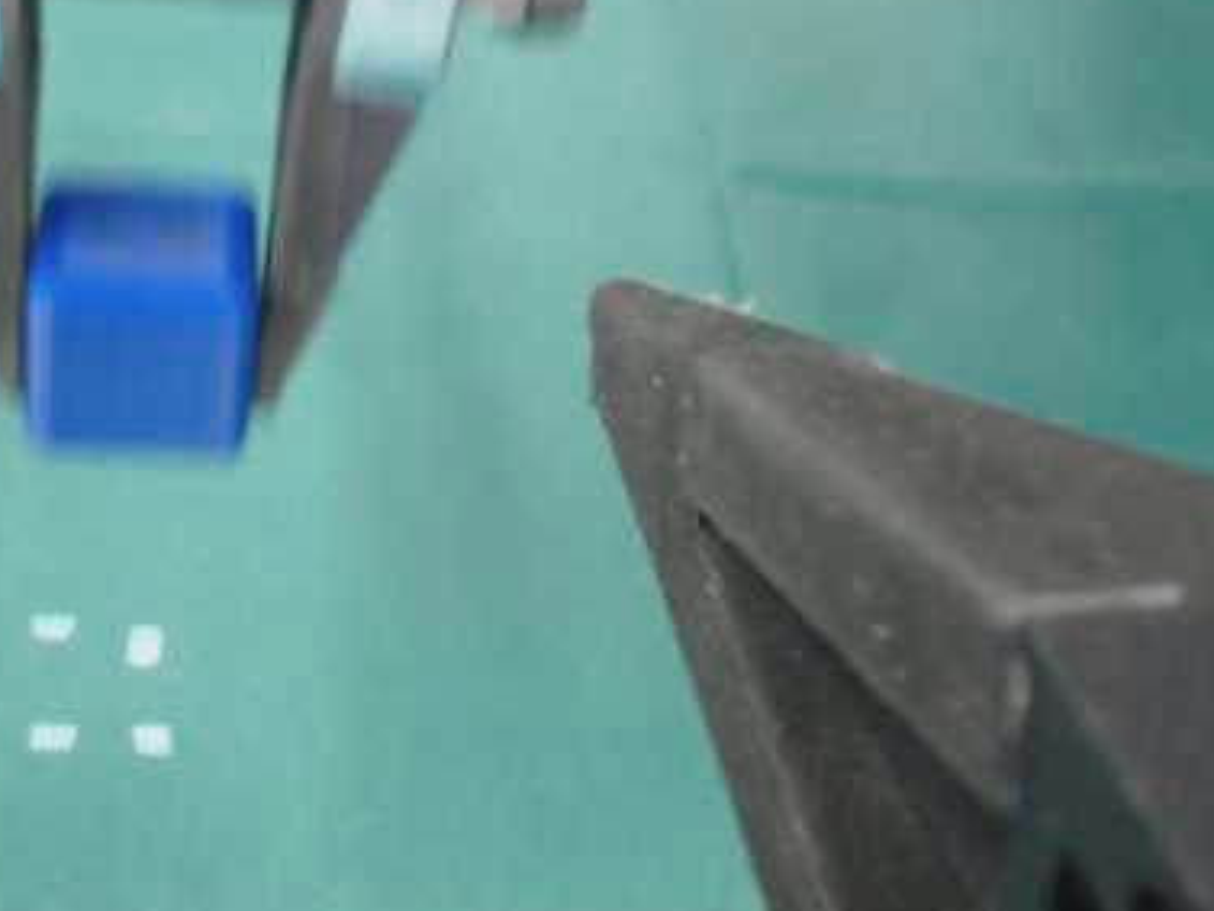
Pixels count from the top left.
The blue block at pixel <143, 284> measures 3.1 centimetres across.
The range from the camera to the blue block at pixel <143, 284> is 27.9 centimetres.
